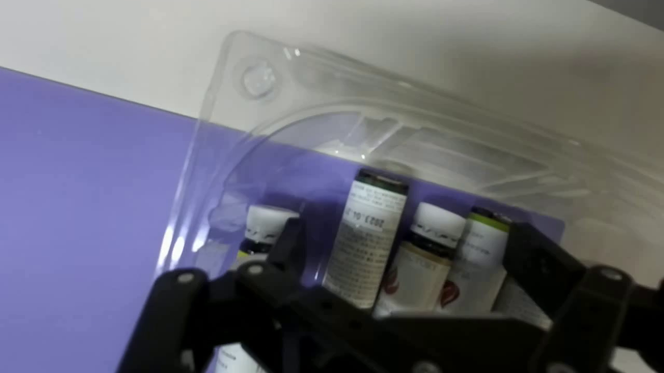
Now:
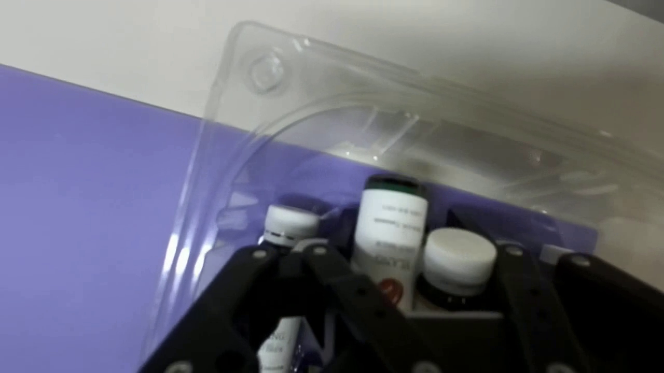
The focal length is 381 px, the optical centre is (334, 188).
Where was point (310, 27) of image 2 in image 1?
[301, 35]
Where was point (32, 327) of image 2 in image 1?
[30, 319]
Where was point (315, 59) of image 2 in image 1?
[305, 66]
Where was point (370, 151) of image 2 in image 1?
[358, 150]
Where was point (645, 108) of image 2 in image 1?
[616, 116]
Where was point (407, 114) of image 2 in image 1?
[393, 121]
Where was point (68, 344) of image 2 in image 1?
[65, 336]
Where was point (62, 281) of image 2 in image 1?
[59, 275]
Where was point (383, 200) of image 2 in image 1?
[368, 201]
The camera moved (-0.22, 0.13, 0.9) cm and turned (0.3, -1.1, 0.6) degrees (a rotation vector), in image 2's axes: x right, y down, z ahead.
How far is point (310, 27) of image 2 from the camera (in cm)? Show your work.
Same point in image 1: (301, 35)
Lens distortion: small
Corrected for the turn = (301, 35) rotated by (-0.3, 1.1, -0.6) degrees = (307, 38)
Parallax in y = 38 - 27 = 11 px
Pixels from centre = 38 - 188 = -150 px
Depth = (focal length · move down - pixels from centre · move ahead) / parallax = (381 · 0.13 - (-150) · 0.9) / 11 = (49.53 - (-135)) / 11 = 184.53 / 11 = 16.8 cm
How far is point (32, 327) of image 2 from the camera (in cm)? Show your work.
Same point in image 1: (30, 319)
Lens distortion: small
Corrected for the turn = (30, 319) rotated by (-0.3, 1.1, -0.6) degrees = (43, 322)
Parallax in x = 43 - 32 = 11 px
Pixels from centre = 43 - 334 = -291 px
Depth = (focal length · move right - pixels from centre · move ahead) / parallax = (381 · (-0.22) - (-291) · 0.9) / 11 = (-83.82 - (-261.9)) / 11 = 178.08 / 11 = 16.2 cm
